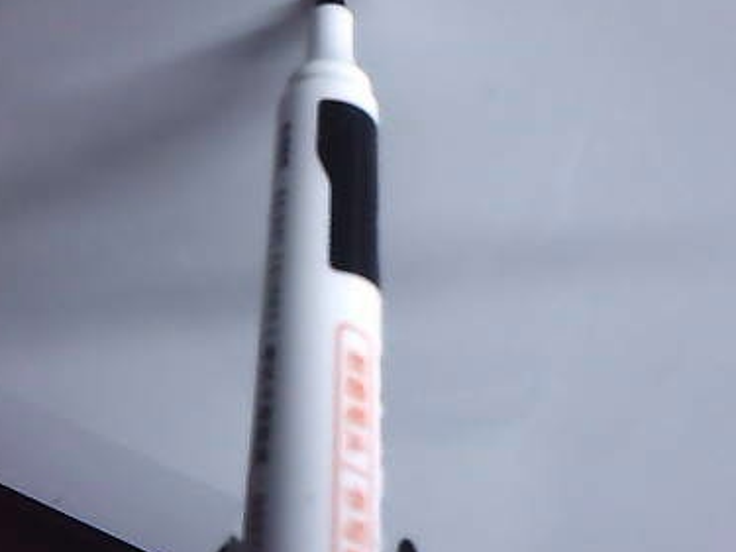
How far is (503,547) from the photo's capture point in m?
0.27

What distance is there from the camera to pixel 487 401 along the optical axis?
0.22 meters

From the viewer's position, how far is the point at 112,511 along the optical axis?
36.4 centimetres

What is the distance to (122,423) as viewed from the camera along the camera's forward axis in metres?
0.30

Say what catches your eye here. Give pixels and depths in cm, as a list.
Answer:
- white marker pen (315, 332): 10.6 cm

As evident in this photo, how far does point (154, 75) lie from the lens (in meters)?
0.18

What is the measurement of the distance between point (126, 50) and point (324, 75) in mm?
63

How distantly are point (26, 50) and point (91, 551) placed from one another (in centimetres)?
26.5

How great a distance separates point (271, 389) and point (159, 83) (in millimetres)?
95

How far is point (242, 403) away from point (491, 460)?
0.07m

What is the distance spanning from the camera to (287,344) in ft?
0.35

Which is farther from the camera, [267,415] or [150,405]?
[150,405]

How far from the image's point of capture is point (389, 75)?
156mm

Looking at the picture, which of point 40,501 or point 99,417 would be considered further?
point 40,501

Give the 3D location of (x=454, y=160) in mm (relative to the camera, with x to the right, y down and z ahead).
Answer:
(16, -22, 164)

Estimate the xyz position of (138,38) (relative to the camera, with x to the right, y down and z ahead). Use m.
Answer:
(-0.044, -0.046, 0.170)

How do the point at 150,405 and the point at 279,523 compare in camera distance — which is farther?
the point at 150,405

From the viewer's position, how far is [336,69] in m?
0.13
